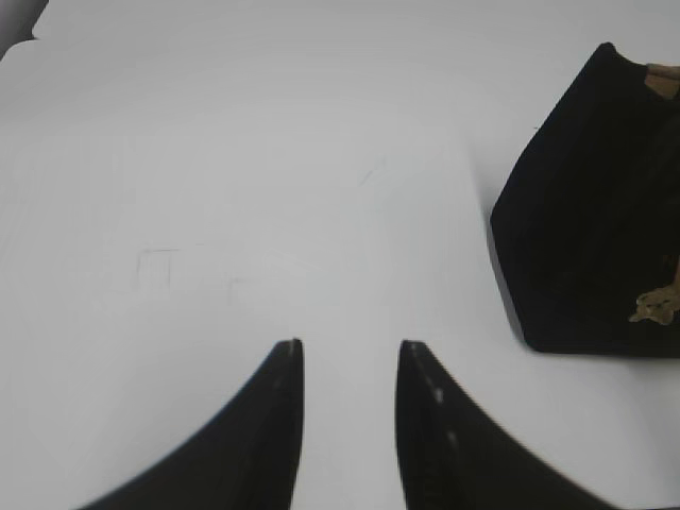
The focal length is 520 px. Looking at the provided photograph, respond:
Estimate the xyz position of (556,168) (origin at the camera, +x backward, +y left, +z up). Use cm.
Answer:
(-41.1, -16.7, 5.6)

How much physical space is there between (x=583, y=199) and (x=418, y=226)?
0.192 meters

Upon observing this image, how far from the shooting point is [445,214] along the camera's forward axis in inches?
21.79

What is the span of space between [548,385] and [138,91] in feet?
1.915

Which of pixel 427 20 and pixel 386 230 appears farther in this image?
pixel 427 20

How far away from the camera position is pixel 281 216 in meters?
0.538

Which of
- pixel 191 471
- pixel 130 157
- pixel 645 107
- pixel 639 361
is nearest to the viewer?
pixel 191 471

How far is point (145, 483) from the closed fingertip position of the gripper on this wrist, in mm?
61

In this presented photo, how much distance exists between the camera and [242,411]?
0.086 meters

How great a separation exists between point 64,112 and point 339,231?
1.243 feet

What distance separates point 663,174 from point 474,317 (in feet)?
0.657

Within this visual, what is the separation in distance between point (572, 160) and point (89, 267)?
41.9 centimetres

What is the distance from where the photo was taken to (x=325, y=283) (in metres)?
0.482

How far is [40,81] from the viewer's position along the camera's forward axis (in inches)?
26.67

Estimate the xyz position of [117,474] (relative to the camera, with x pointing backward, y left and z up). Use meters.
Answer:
(-0.360, 0.154, -0.160)

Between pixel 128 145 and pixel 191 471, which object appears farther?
pixel 128 145

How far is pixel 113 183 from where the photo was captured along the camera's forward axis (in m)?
0.556

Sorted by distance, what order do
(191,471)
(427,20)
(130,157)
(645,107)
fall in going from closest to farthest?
1. (191,471)
2. (645,107)
3. (130,157)
4. (427,20)

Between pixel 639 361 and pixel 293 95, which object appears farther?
pixel 293 95

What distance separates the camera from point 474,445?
0.077m

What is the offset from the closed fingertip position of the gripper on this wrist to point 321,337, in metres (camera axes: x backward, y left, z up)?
(-0.322, 0.020, -0.050)

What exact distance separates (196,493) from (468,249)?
1.575 ft

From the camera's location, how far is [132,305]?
0.454 m

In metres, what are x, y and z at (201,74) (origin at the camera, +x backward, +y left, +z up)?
(-0.710, 0.192, 0.224)

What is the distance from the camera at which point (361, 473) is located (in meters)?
0.368

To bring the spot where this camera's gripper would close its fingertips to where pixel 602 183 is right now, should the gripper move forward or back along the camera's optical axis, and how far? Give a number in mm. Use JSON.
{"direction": "forward", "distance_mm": 232}

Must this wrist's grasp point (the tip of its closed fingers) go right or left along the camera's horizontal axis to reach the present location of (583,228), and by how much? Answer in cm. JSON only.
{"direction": "right", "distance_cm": 16.8}
